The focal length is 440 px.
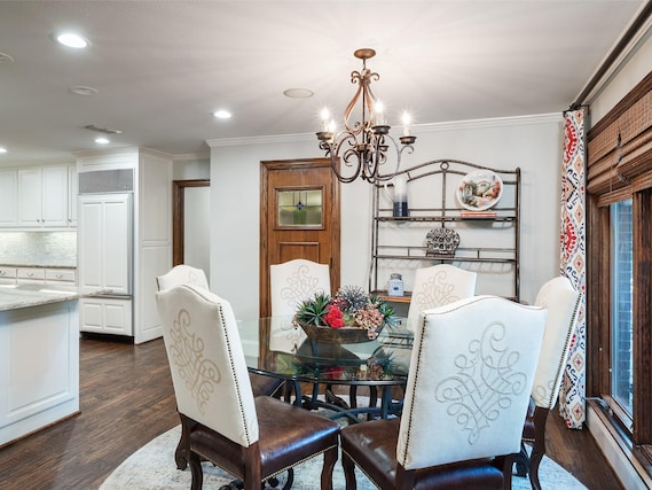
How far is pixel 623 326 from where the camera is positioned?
113 inches

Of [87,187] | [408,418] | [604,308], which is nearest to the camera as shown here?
[408,418]

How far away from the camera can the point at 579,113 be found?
319 centimetres

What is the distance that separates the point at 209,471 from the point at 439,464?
150cm

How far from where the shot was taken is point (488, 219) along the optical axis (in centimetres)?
387

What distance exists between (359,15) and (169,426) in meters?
2.82

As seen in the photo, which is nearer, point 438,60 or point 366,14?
point 366,14

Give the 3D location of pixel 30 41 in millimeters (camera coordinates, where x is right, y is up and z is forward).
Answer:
(-1614, 1107, 2393)

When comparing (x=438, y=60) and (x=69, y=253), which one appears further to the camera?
(x=69, y=253)

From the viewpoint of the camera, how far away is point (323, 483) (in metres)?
1.84

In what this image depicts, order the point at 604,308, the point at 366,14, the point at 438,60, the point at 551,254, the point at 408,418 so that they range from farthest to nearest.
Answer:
the point at 551,254 → the point at 604,308 → the point at 438,60 → the point at 366,14 → the point at 408,418

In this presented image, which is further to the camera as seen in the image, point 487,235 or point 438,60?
point 487,235

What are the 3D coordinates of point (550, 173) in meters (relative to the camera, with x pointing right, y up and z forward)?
(1.95, 0.62, 3.79)

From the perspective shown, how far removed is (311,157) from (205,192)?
1.95m

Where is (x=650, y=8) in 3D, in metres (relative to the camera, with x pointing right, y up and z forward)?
(1.47, 1.07, 1.98)

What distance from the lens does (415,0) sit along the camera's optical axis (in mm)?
1968

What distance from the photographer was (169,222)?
229 inches

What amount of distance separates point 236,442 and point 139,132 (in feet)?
12.4

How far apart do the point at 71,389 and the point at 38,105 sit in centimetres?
226

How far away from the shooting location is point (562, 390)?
3.18 metres

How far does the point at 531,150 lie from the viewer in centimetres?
384

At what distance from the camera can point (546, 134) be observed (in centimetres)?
379

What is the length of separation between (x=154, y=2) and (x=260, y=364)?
1.76 m
